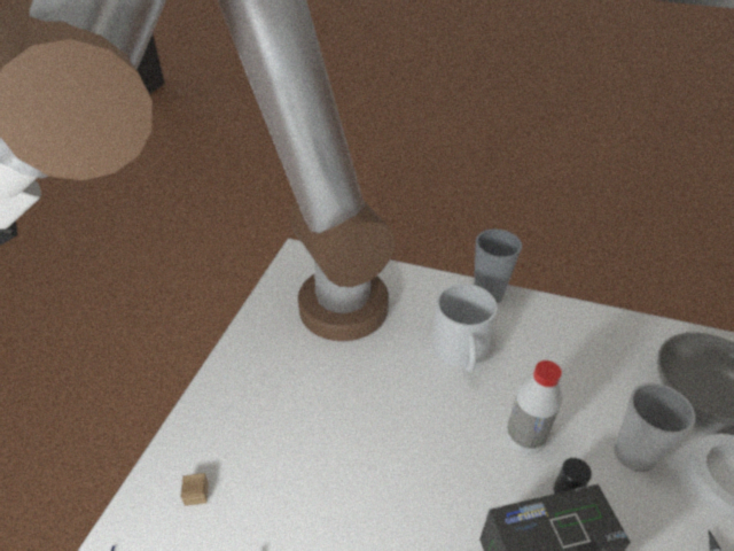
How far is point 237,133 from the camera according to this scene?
2713mm

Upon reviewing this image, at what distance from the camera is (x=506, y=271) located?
88.0 centimetres

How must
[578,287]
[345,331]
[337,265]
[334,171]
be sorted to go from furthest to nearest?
[578,287]
[345,331]
[337,265]
[334,171]

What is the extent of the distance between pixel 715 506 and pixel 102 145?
75.8 centimetres

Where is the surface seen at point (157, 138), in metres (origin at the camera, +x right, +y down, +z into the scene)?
(-0.971, -0.636, 2.677)

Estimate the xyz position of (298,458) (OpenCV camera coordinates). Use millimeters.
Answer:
(-87, 232, 731)

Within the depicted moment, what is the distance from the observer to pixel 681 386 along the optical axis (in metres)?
0.813

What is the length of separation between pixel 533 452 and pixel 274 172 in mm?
1950

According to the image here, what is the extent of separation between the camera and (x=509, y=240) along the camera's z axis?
904mm

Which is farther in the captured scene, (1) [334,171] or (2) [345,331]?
(2) [345,331]

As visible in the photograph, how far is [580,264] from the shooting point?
6.671ft

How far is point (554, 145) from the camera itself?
8.691 ft

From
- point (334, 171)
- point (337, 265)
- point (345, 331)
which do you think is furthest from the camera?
point (345, 331)

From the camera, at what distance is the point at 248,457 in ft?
2.402

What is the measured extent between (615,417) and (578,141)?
85.00 inches

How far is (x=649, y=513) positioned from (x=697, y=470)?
82 millimetres

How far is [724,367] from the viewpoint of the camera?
82.7 cm

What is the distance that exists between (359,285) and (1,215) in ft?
1.498

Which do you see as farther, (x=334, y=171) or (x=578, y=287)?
(x=578, y=287)

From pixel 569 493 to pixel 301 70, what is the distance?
0.529 metres

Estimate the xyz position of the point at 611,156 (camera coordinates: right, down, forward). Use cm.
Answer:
(109.4, -53.0, 257.6)

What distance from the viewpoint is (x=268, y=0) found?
539 mm
